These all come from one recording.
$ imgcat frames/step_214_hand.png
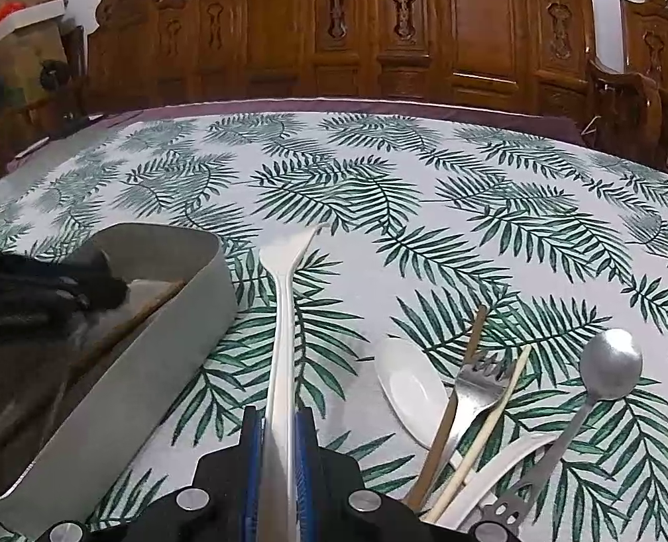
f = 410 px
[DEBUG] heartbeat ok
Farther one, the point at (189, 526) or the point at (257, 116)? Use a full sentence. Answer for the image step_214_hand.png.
When the point at (189, 526) and the point at (257, 116) are compared by camera distance, the farther is the point at (257, 116).

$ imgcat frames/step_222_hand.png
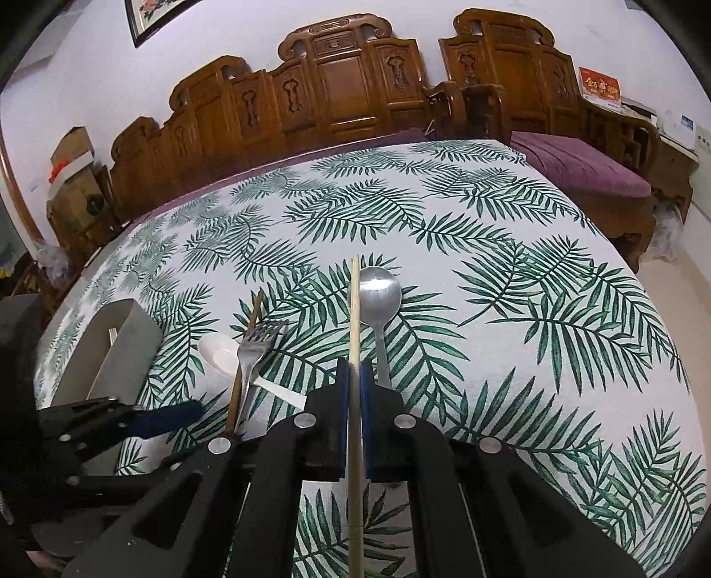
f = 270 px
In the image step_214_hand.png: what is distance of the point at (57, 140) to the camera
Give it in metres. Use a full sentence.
The estimated depth of the point at (57, 140) from the camera is 1.344 m.

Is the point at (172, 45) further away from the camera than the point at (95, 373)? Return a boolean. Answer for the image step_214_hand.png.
true

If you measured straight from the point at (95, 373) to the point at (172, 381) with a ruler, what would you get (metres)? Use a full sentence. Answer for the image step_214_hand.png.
The direct distance between the point at (95, 373) and the point at (172, 381) works out to 0.071 m.

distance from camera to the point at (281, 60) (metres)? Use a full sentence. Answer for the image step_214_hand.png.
The depth of the point at (281, 60) is 1.294 m.

